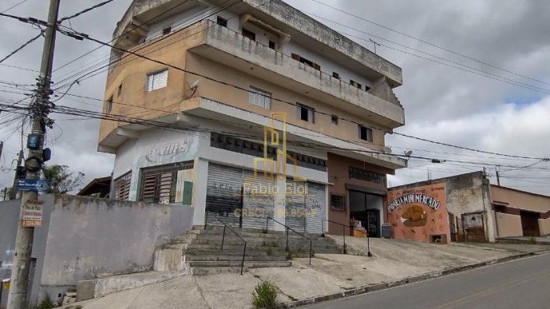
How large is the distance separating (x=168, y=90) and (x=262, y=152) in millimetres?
5168

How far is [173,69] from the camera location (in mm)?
17754

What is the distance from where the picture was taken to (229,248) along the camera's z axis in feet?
45.2

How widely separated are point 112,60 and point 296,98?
1038 cm

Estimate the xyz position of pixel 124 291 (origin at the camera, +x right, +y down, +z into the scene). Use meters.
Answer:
(-4.24, 3.86, 10.87)

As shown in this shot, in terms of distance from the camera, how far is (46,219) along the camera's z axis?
11934 mm

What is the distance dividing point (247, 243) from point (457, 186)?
2029cm

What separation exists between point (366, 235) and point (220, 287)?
48.4 ft

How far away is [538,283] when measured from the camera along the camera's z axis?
31.0ft

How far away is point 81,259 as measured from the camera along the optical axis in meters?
12.1

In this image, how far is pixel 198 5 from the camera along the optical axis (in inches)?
739

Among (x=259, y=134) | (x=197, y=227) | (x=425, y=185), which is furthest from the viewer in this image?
(x=425, y=185)

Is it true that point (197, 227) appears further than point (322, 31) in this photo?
No

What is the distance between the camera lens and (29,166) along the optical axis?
811 centimetres

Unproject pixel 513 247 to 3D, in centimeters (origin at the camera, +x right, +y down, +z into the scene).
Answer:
(1329, 520, 2123)

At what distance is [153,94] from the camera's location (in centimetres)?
1813

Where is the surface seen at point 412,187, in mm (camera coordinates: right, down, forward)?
(10625, 2543, 29848)

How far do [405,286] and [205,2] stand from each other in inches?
587

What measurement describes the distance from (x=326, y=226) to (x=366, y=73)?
36.8 ft

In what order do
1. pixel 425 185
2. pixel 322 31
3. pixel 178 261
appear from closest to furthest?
pixel 178 261
pixel 322 31
pixel 425 185

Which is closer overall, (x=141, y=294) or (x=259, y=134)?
(x=141, y=294)

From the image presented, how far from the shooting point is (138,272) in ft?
42.0
